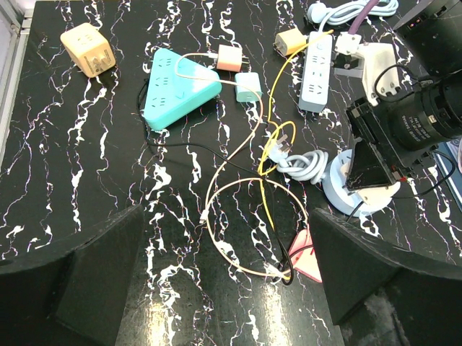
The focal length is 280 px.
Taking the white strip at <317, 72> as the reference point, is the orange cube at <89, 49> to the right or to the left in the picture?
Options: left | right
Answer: left
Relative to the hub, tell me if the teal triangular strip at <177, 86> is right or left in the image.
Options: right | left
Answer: left
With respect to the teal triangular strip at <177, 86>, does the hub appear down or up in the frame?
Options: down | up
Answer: down
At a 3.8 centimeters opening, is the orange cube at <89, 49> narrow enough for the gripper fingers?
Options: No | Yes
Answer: No
